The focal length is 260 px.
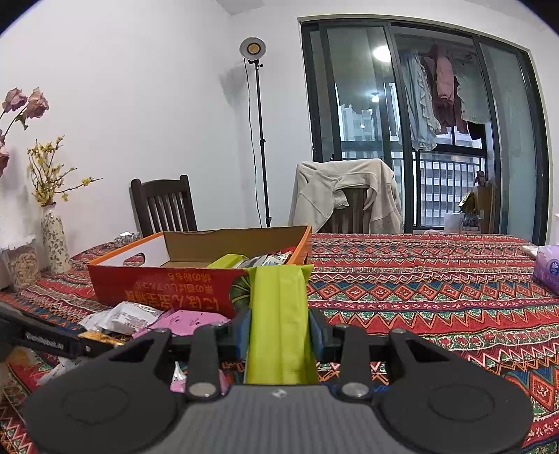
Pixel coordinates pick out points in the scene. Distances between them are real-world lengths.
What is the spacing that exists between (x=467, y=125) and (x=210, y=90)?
302.8 centimetres

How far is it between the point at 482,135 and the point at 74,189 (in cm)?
432.5

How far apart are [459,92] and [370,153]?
61.32 inches

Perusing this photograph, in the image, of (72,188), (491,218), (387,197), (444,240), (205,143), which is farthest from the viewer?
(491,218)

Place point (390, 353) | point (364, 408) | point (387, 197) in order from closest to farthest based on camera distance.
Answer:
point (364, 408)
point (390, 353)
point (387, 197)

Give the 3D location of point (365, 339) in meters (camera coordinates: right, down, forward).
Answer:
(0.030, 0.030, 0.083)

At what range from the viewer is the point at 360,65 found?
1664 millimetres

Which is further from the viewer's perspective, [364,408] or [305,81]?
[305,81]

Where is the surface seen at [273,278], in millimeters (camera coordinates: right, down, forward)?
(-4, 15, 151)

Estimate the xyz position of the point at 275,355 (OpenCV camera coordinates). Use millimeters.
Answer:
(-2, 45, 107)

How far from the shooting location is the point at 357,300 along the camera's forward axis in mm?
328

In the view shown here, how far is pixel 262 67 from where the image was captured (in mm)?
1638

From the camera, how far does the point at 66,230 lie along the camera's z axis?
2.116 feet

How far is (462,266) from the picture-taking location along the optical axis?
38.8 centimetres

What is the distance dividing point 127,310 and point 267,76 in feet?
6.55

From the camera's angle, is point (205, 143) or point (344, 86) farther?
point (344, 86)

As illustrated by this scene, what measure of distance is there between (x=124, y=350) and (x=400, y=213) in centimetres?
120.5

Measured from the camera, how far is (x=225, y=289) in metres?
0.28

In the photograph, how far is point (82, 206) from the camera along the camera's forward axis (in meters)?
0.71

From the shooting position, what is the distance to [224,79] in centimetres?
165.5

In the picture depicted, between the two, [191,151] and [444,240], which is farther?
[191,151]

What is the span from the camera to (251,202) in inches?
82.08

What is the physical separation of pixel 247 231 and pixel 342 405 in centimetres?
46.0
